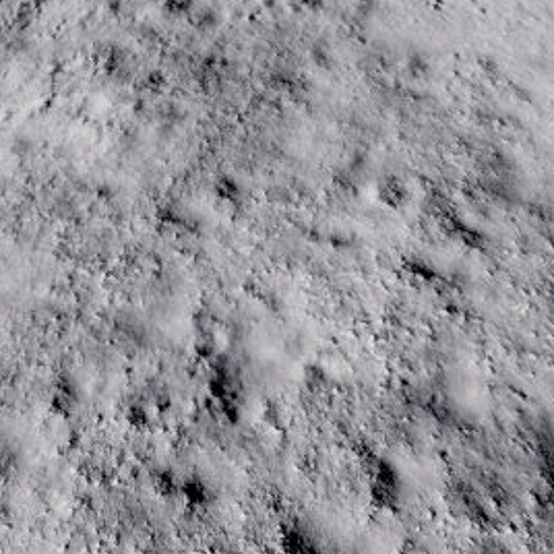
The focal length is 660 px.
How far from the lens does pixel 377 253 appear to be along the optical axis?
966cm

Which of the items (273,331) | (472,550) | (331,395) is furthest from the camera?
(273,331)

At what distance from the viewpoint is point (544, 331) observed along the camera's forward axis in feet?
26.9

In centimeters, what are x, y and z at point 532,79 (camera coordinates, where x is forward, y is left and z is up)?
(1217, -502, 390)

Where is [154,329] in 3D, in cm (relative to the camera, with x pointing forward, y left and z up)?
(946, 154, -69)

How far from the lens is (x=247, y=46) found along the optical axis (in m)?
14.3

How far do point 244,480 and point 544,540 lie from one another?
128 inches

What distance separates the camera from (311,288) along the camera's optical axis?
30.9 ft

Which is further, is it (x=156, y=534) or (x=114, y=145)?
(x=114, y=145)

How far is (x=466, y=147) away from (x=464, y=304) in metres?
3.63

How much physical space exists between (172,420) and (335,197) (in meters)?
4.35

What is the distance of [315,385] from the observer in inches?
328

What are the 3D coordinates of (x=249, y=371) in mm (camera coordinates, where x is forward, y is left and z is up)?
(8670, 277, -1177)

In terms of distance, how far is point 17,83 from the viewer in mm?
14400

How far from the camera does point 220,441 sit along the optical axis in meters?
7.99

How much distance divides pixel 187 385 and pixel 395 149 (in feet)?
17.8

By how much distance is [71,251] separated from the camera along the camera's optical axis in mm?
10792

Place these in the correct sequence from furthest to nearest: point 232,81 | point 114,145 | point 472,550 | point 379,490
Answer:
1. point 232,81
2. point 114,145
3. point 379,490
4. point 472,550

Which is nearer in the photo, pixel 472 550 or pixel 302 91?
pixel 472 550

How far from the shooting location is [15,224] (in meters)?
11.4

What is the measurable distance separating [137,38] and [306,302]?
8.67m

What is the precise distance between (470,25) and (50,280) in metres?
9.79

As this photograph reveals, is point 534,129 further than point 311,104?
No
